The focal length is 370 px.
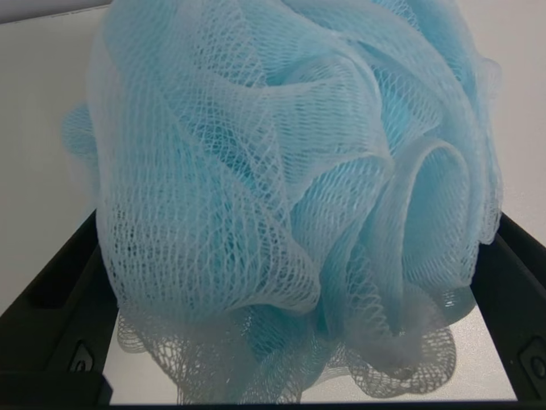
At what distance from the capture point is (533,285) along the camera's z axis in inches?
3.08

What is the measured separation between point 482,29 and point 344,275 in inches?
7.34

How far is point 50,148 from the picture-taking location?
0.185 m

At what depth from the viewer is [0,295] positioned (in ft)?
0.600

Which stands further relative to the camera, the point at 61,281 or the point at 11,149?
the point at 11,149

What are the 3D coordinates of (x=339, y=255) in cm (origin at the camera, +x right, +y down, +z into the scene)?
(1.4, 1.0, 7.7)

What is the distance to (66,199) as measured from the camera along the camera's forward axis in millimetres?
185

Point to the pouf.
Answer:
(284, 188)

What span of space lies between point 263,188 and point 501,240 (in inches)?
2.41

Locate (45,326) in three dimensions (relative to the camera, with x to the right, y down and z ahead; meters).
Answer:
(-0.043, 0.023, 0.067)

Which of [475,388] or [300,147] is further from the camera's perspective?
[475,388]

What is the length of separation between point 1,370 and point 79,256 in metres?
0.029

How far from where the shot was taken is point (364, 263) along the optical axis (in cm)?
7.8

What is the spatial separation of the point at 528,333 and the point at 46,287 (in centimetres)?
10.3

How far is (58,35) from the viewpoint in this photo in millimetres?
185

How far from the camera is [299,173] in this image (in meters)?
0.071

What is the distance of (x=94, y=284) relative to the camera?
0.259ft
